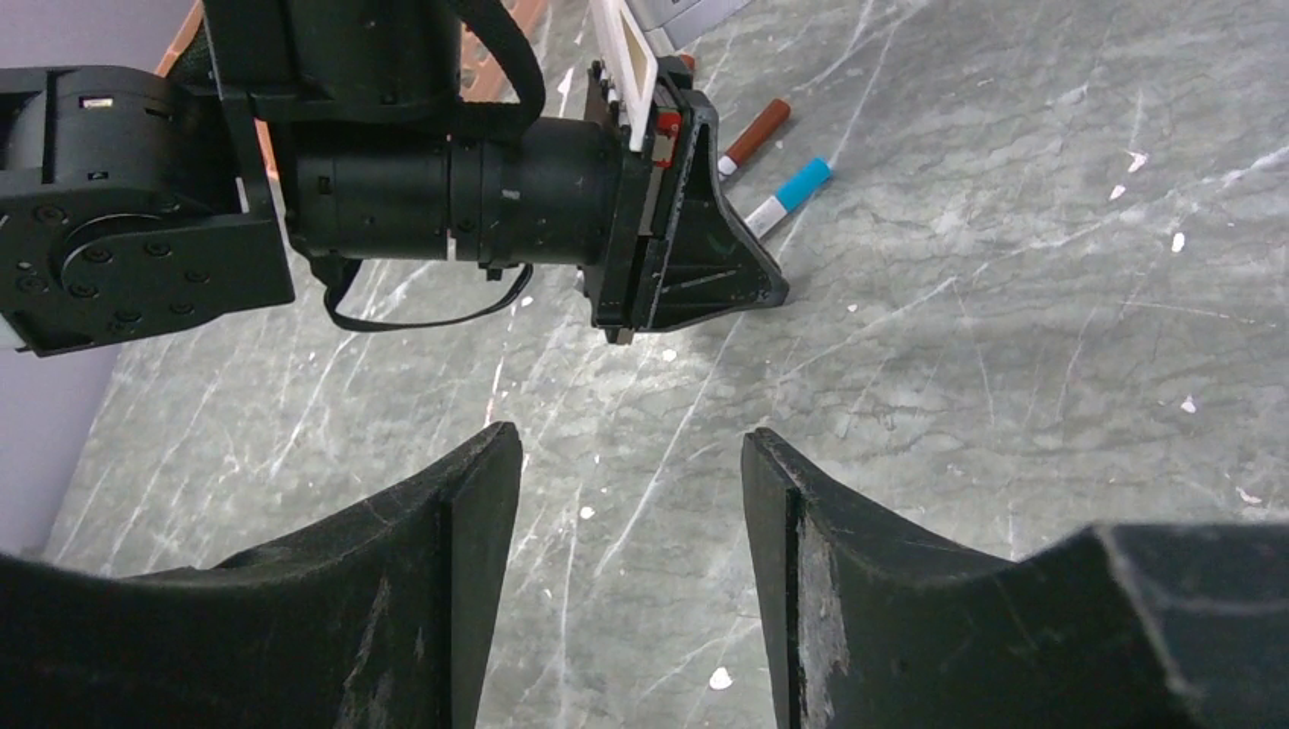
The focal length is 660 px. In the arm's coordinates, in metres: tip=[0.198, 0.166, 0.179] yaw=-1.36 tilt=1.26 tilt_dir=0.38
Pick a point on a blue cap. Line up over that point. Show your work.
Blue cap: pixel (807, 181)
Going straight down, the gripper lands at: (825, 523)
Gap right in the image ≈ 0.009 m, ignoring height (the point only appears left of the landing spot because of the viewpoint)
Gap up in the image ≈ 0.171 m
Image right, in the arm's axes = (cos(yaw), sin(yaw)) = (cos(-1.36), sin(-1.36)) = (0.209, -0.978)
Image up, in the arm's axes = (-sin(yaw), cos(yaw)) = (0.978, 0.209)
Move = gap right × image right + gap up × image up = 0.009 × (0.209, -0.978) + 0.171 × (0.978, 0.209) = (0.169, 0.027) m
Target = tip + move = (0.198, 0.166) + (0.169, 0.027) = (0.367, 0.193) m
Length of the move = √(0.169² + 0.027²) = 0.171 m
Lined up before the move (within 0.02 m)? 0.171 ≥ 0.02, so no
